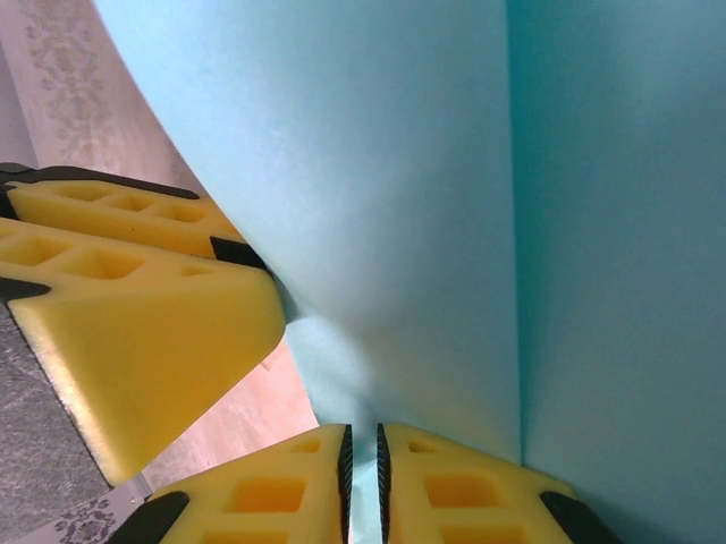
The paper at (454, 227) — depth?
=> 0.063 meters.
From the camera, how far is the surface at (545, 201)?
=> 0.055 meters from the camera.
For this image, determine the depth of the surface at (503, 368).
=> It's 0.069 meters away.
